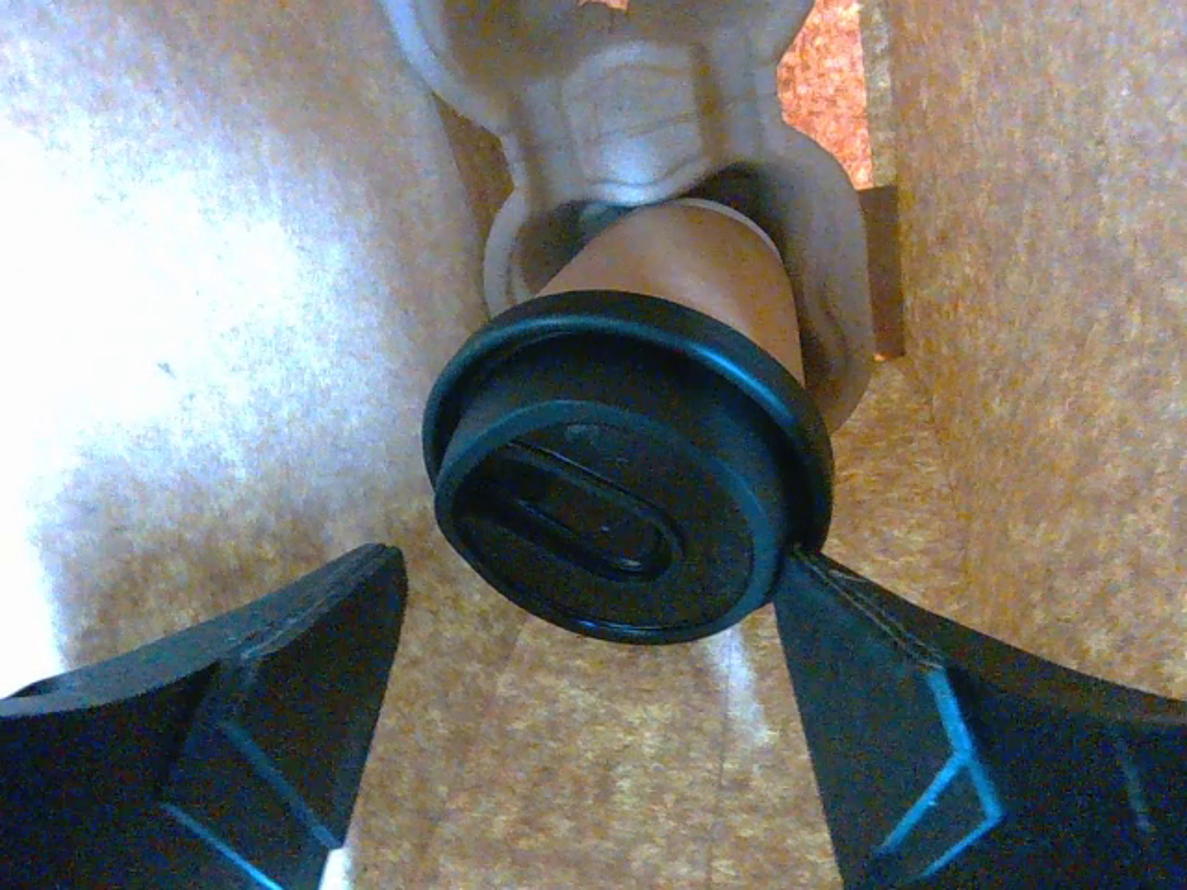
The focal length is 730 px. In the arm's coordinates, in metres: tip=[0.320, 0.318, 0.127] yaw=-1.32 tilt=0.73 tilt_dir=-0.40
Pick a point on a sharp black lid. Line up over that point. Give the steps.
Sharp black lid: pixel (624, 492)
Spot straight below the gripper: (575, 534)
Offset right in the picture ≈ 0.003 m
Offset up in the picture ≈ 0.013 m
Picture right, in the arm's axes = (cos(yaw), sin(yaw)) = (cos(-1.32), sin(-1.32)) = (0.248, -0.969)
Picture up, in the arm's axes = (-sin(yaw), cos(yaw)) = (0.969, 0.248)
Move = offset right × picture right + offset up × picture up = 0.003 × (0.248, -0.969) + 0.013 × (0.969, 0.248) = (0.013, 0.000) m
Goal = tip + move = (0.320, 0.318) + (0.013, 0.000) = (0.333, 0.318) m
Length of the move = √(0.013² + 0.000²) = 0.013 m
Lined up before moving (within 0.02 m)? 0.013 < 0.02, so yes
